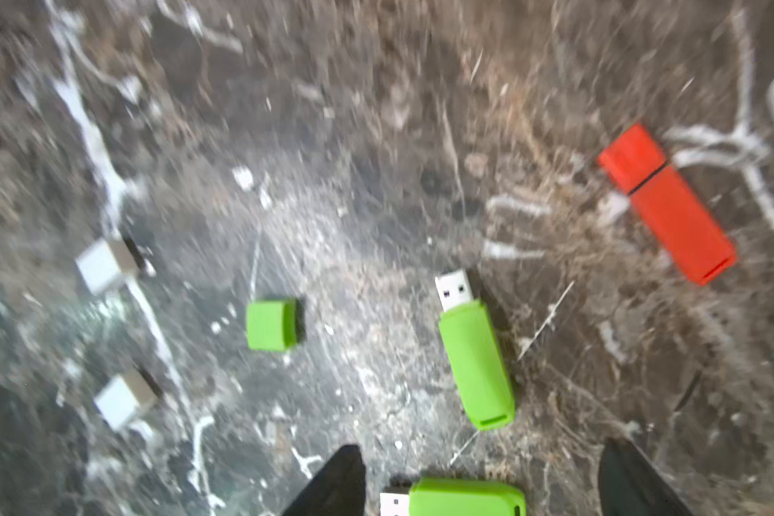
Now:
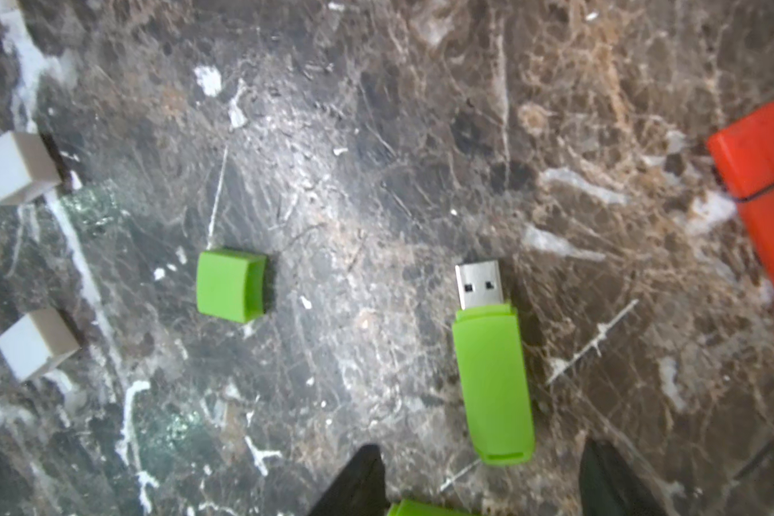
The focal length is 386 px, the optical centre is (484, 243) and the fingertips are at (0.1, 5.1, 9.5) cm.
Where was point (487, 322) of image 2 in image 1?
[463, 317]
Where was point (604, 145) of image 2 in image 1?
[528, 174]
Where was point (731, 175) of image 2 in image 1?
[618, 178]
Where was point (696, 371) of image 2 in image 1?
[627, 329]
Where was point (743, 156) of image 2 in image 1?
[622, 164]
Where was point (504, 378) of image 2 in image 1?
[481, 358]
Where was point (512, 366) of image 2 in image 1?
[487, 348]
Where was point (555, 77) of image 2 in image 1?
[486, 133]
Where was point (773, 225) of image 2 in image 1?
[653, 208]
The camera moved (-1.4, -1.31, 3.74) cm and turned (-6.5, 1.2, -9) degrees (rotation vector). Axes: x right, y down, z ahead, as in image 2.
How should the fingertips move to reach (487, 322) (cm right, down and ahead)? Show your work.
Match in image 1: (463, 317)
Lens distortion: small
Corrected for the turn = (463, 317) rotated by (6.5, -1.2, 9) degrees = (447, 268)
Disparity in y = 268 − 322 = -54 px
Pixels from centre = 268 − 243 = 25 px
Depth = (focal length × move down − pixels from centre × move ahead) ÷ disparity = (386 × (-1.31) − 25 × 3.74) ÷ (-54) = (-505.66 − 93.5) ÷ (-54) = -599.16 ÷ (-54) = 11.1 cm
Right of the camera ≈ 0.1 cm
Down from the camera ≈ 2.1 cm
From the fingertips = (right, down, depth) − fingertips = (0.1, 2.1, 11.1) − (0.1, 5.1, 9.5) = (0.0, -3.0, 1.6) cm
Between the fingers? no
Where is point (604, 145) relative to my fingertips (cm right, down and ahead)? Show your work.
Match in image 1: (528, 174)
Lens distortion: small
Corrected for the turn = (528, 174) rotated by (6.5, -1.2, 9) degrees = (535, 135)
Disparity in x = 535 − 604 = -69 px
Pixels from centre = 535 − 484 = 51 px
Depth = (focal length × move right − pixels from centre × move ahead) ÷ disparity = (386 × (-1.4) − 51 × 3.74) ÷ (-69) = (-540.4 − 190.74) ÷ (-69) = -731.14 ÷ (-69) = 10.6 cm
Right of the camera ≈ 3.3 cm
Down from the camera ≈ -2.5 cm
From the fingertips = (right, down, depth) − fingertips = (3.3, -2.5, 10.6) − (0.1, 5.1, 9.5) = (3.2, -7.6, 1.1) cm
Between the fingers? no
